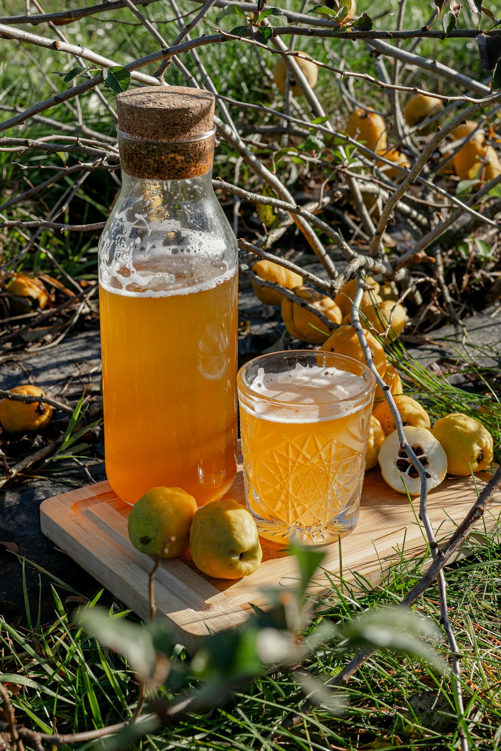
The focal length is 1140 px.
closer: the bottle neck at pixel (167, 157) or the green leaf at pixel (121, 638) ... The green leaf
the glass bottle distance from viewpoint ... 0.773 meters
direct distance the point at (188, 357)–the green leaf at pixel (121, 638) ... 0.330 meters
the point at (188, 357) z-depth ... 0.790 meters
range to the fallen fruit on ground at pixel (225, 540) ... 0.748 meters
spatial distance the point at (180, 556) to the glass bottle at pixel (168, 303) ... 0.177 meters
more remote of the cork stopper and the point at (353, 373) ... The point at (353, 373)
